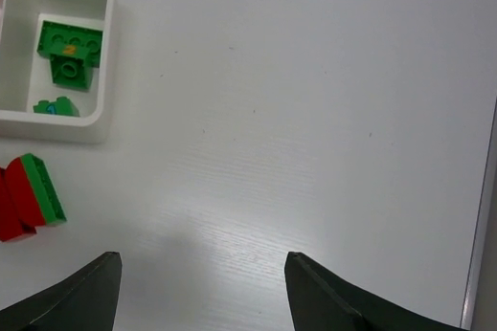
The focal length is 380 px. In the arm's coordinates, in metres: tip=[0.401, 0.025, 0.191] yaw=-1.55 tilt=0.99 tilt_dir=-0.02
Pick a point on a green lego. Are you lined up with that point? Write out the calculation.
Green lego: at (62, 106)
Where the gripper would land, going straight down: (191, 259)
Gap right in the image ~ -0.111 m
Gap up in the image ~ 0.130 m
Image right, in the arm's axes = (cos(yaw), sin(yaw)) = (cos(-1.55), sin(-1.55)) = (0.021, -1.000)
Image up, in the arm's axes = (-sin(yaw), cos(yaw)) = (1.000, 0.021)
Move = gap right * image right + gap up * image up = -0.111 * (0.021, -1.000) + 0.130 * (1.000, 0.021) = (0.128, 0.114) m
Target = tip + move = (0.401, 0.025) + (0.128, 0.114) = (0.529, 0.139) m
Distance to move = sqrt(0.128**2 + 0.114**2) = 0.171 m
Lined up (within 0.02 m)? 0.171 >= 0.02, so no
